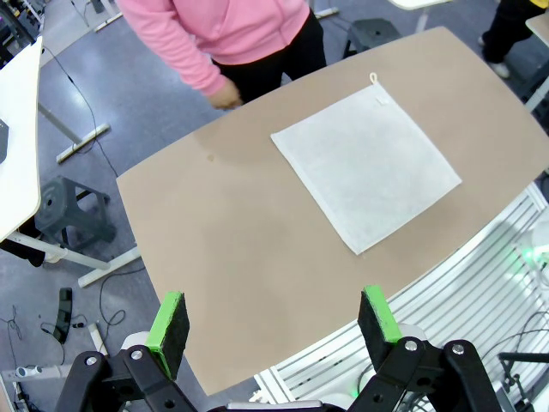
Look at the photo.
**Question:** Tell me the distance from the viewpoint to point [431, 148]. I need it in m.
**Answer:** 0.708 m

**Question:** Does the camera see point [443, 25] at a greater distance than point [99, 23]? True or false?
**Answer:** false

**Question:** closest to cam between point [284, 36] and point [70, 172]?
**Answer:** point [284, 36]

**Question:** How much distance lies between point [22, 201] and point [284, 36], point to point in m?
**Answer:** 1.001 m

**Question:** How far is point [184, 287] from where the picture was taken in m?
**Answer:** 0.660 m

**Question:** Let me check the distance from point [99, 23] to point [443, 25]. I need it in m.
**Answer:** 3.249 m

